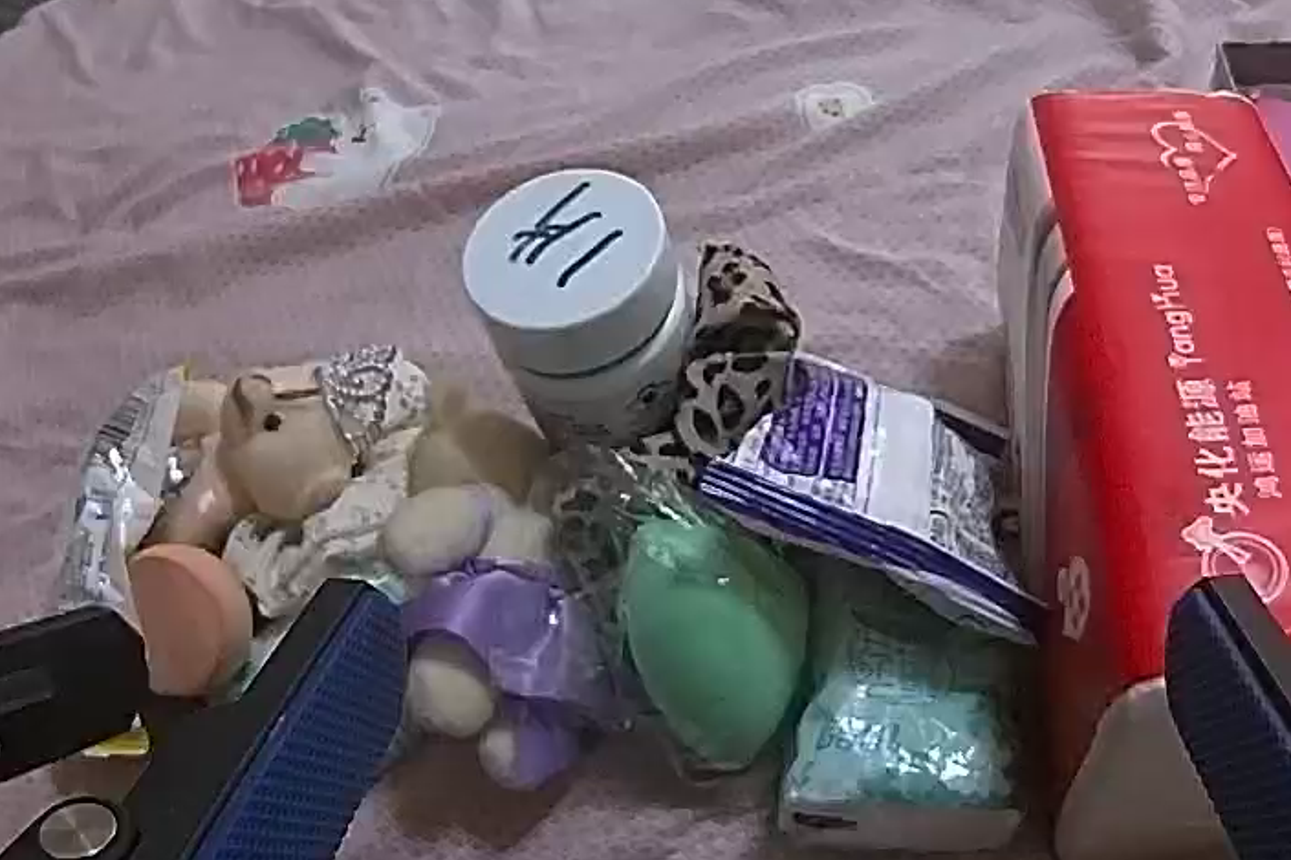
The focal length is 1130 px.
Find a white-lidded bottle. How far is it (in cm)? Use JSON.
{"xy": [574, 295], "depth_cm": 24.5}
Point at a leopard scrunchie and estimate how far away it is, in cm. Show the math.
Pixel: (740, 352)
Edge pixels: (588, 579), (772, 273)
Size in the image = √((772 - 588)² + (579 - 273)²) = 357 px
True size ≈ 8.6 cm
Depth = focal length · true size / size in the image = 1130 · 8.6 / 357 = 27.2 cm
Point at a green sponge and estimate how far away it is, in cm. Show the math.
Pixel: (713, 624)
Edge pixels: (625, 642), (806, 642)
Size in the image = 806 - 625 = 181 px
True size ≈ 3.9 cm
Depth = focal length · true size / size in the image = 1130 · 3.9 / 181 = 24.3 cm
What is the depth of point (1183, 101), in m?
0.29
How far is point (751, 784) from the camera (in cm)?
24.7
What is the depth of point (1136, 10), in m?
0.47
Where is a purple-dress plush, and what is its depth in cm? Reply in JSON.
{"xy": [482, 624], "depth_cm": 22.6}
